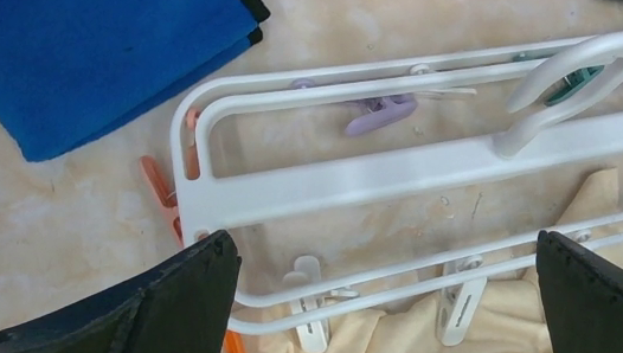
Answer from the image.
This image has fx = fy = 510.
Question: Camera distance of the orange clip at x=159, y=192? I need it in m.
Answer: Maybe 0.302 metres.

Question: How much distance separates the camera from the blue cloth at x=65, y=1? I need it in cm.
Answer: Maybe 29.8 centimetres.

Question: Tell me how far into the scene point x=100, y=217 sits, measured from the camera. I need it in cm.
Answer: Roughly 30.0 centimetres.

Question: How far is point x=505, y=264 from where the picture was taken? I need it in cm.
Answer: Roughly 27.9 centimetres from the viewpoint.

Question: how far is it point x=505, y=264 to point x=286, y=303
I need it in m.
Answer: 0.128 metres

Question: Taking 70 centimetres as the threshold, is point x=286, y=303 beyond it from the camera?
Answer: Nope

